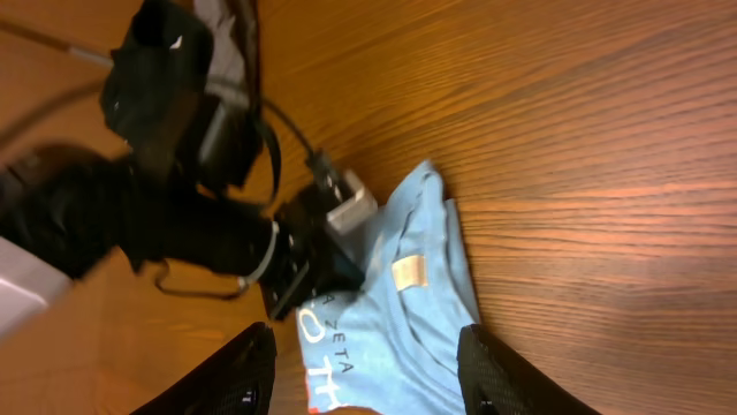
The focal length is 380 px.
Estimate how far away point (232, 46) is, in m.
0.544
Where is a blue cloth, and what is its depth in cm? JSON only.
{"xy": [380, 332], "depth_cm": 34.8}
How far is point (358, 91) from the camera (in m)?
0.457
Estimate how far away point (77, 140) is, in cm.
79.7
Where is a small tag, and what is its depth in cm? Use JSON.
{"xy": [408, 269], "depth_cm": 34.3}
